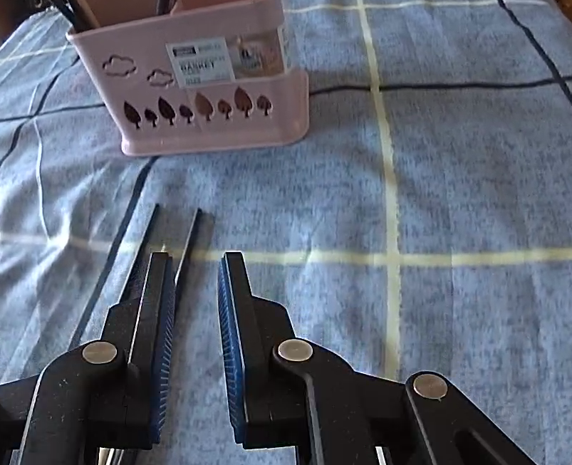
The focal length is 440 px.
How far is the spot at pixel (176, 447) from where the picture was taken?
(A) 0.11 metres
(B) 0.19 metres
(B) 0.19 metres
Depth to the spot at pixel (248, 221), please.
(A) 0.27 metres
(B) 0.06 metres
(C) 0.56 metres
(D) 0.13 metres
(A) 0.27 metres
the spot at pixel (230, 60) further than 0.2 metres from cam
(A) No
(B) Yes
(B) Yes
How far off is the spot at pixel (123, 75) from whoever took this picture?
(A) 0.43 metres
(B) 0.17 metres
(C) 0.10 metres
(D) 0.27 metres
(D) 0.27 metres
